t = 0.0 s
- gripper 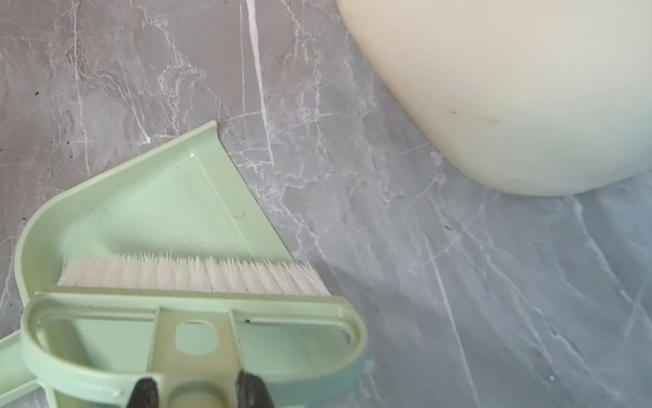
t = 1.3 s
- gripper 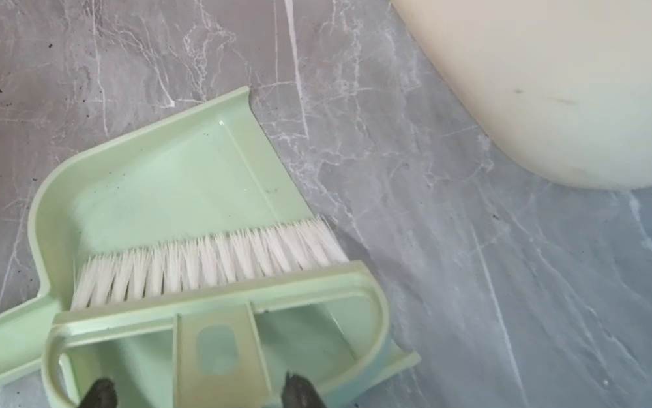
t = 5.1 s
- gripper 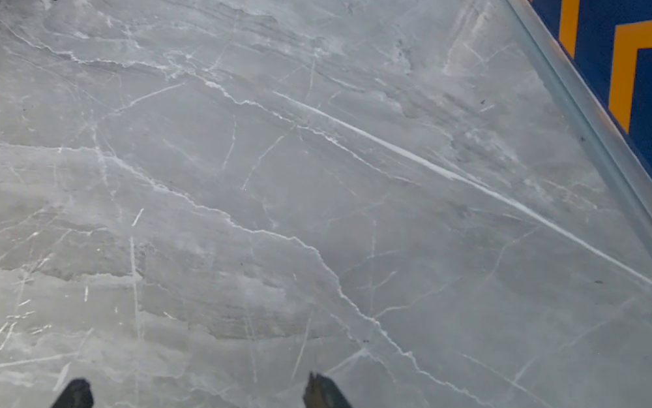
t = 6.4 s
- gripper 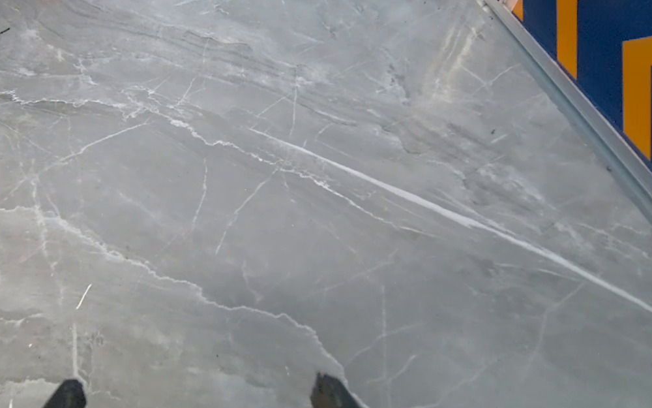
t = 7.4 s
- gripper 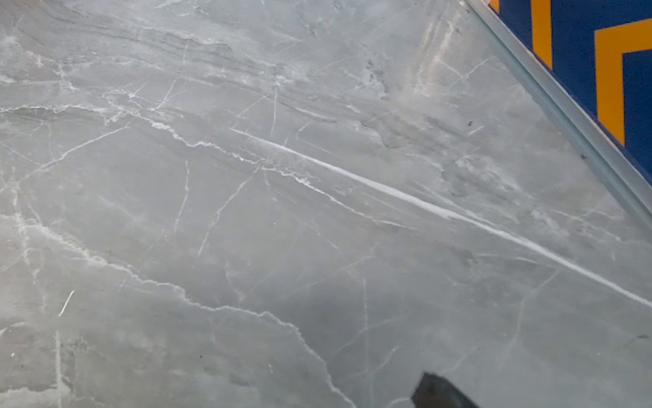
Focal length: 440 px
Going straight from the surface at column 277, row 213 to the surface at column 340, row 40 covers 6 inches.
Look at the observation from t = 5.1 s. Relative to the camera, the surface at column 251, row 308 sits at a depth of 9 inches.
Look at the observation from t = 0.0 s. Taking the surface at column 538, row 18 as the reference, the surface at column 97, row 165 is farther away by 2 inches.
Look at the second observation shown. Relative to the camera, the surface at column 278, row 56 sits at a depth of 9 inches.
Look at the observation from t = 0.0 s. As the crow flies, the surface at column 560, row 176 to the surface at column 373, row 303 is 4 inches.
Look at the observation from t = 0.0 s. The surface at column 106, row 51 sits 10 inches from the camera.
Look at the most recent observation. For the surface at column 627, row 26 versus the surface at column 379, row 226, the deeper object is the surface at column 627, row 26.
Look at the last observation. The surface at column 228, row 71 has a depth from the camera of 11 inches.
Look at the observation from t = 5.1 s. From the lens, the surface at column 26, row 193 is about 9 inches away.
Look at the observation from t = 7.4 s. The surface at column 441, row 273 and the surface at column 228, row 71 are 7 inches apart.
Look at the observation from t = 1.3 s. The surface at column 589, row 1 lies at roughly 6 inches from the camera.
